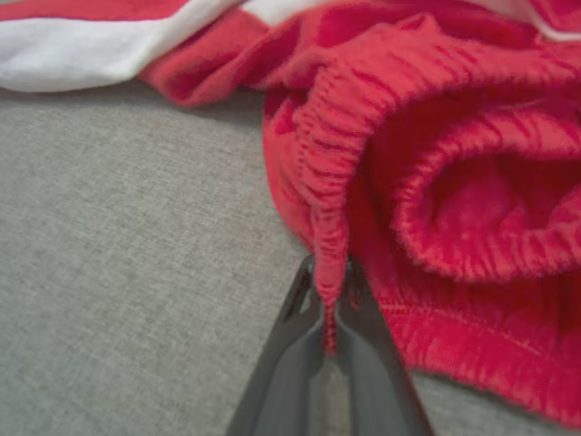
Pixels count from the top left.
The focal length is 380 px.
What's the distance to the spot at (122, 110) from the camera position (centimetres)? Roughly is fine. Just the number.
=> 16
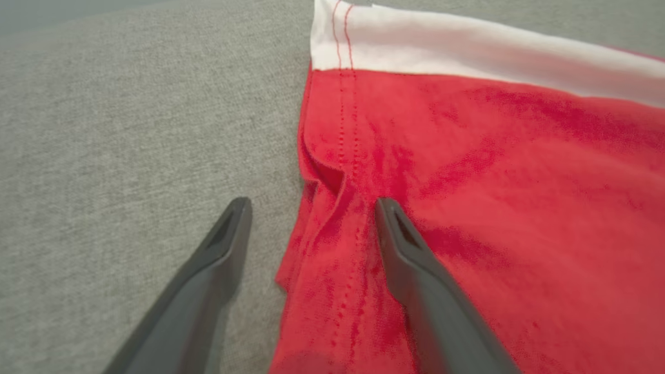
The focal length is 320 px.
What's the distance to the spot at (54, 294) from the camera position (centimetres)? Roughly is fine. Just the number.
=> 7
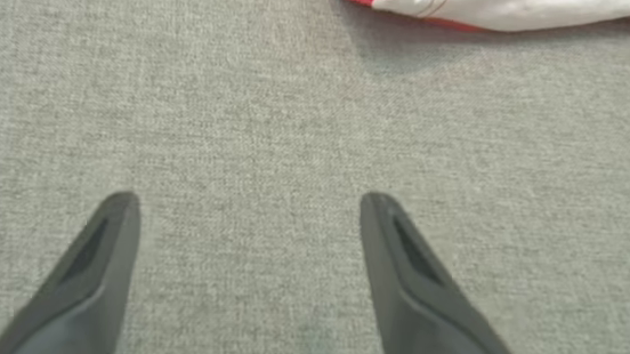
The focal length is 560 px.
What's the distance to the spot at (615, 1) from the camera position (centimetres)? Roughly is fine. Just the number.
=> 22
